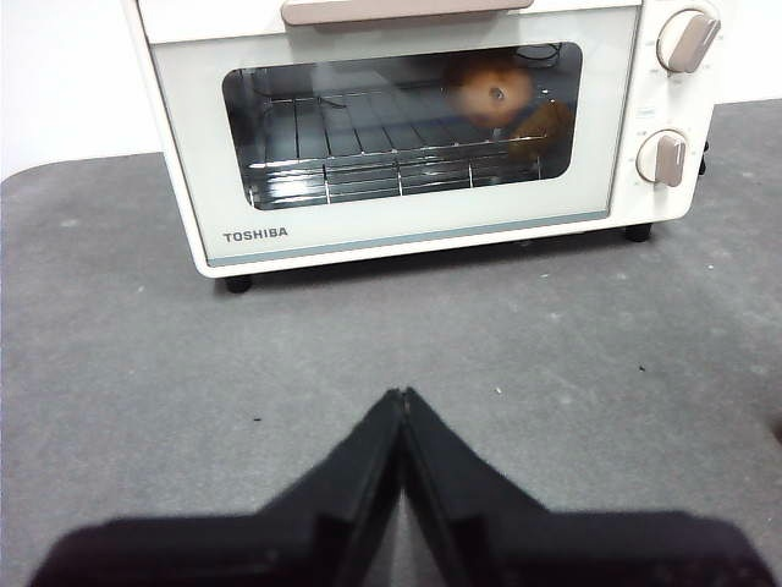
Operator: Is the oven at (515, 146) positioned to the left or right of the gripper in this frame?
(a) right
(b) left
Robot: (a) right
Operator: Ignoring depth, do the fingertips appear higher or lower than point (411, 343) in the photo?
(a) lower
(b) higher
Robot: (a) lower
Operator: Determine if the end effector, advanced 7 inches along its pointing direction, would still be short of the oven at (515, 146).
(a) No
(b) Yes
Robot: (b) Yes
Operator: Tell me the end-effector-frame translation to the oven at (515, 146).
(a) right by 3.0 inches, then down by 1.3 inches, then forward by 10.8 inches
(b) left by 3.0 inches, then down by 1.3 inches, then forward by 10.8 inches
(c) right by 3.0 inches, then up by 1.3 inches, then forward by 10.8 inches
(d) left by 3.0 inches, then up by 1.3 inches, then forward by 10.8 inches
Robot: (c) right by 3.0 inches, then up by 1.3 inches, then forward by 10.8 inches
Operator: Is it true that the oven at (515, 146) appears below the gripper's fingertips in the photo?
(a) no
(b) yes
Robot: (a) no
